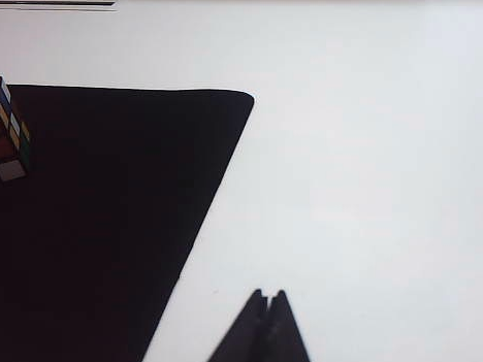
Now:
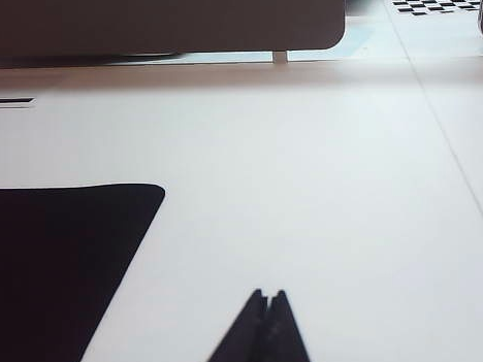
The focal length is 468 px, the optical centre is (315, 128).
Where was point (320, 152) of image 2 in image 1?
[408, 70]
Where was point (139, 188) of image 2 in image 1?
[228, 96]
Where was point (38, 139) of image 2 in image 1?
[124, 43]
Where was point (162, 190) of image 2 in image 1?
[251, 98]
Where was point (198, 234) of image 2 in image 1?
[290, 144]
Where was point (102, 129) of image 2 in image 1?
[185, 36]
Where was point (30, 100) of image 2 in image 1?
[112, 4]
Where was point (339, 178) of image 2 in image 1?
[430, 98]
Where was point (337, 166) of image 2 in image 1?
[428, 86]
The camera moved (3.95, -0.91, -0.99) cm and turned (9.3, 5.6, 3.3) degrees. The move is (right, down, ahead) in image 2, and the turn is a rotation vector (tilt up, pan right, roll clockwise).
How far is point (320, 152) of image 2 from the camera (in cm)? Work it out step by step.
Same point in image 1: (408, 70)
Lens distortion: small
Without the rotation = (408, 70) rotated by (-9.3, -5.6, -3.3) degrees = (359, 143)
Disparity in x = 359 - 320 = 39 px
Pixels from centre = 359 - 315 = 44 px
Depth = (focal length × move right - pixels from centre × move ahead) / disparity = (468 × 3.95 - 44 × (-0.99)) / 39 = (1848.6 - (-43.56)) / 39 = 1892.16 / 39 = 48.5 cm
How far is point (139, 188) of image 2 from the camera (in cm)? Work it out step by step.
Same point in image 1: (228, 96)
Lens distortion: small
Without the rotation = (228, 96) rotated by (-9.3, -5.6, -3.3) degrees = (180, 179)
Disparity in x = 180 - 139 = 41 px
Pixels from centre = 180 - 315 = -135 px
Depth = (focal length × move right - pixels from centre × move ahead) / disparity = (468 × 3.95 - (-135) × (-0.99)) / 41 = (1848.6 - 133.65) / 41 = 1714.95 / 41 = 41.8 cm
